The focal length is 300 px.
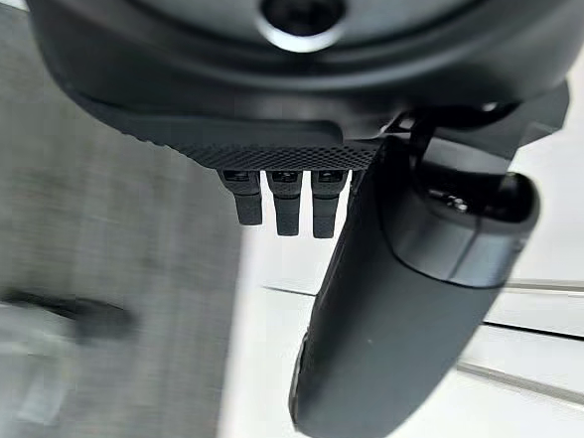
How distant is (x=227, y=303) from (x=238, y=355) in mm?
107

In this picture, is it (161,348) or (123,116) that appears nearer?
(123,116)

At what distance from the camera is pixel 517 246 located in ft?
0.19

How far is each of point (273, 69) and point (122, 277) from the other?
1.823 ft

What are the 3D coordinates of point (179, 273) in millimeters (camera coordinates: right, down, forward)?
(-206, 101, 564)

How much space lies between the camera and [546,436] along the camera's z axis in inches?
7.10

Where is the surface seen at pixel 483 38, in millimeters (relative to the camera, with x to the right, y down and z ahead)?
(29, -27, 44)

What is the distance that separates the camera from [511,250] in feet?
0.19

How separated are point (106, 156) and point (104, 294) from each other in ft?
0.73

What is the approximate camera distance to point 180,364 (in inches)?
21.93

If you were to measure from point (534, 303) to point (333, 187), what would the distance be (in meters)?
0.17

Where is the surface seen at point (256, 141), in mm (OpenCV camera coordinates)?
(-8, -18, 72)

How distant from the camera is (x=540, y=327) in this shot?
19.1 cm

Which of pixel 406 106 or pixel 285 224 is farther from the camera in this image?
pixel 285 224

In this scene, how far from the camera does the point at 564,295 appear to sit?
0.594ft

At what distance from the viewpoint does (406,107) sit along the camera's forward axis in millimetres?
57

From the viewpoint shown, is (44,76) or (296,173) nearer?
(296,173)

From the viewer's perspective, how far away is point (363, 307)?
0.236 ft

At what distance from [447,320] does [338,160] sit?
1.97 inches

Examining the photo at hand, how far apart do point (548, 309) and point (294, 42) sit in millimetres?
237

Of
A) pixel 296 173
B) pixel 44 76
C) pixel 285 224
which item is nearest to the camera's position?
pixel 296 173

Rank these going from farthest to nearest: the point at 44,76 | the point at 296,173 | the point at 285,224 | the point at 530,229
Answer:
the point at 44,76 → the point at 285,224 → the point at 296,173 → the point at 530,229

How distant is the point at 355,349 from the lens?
0.251 ft
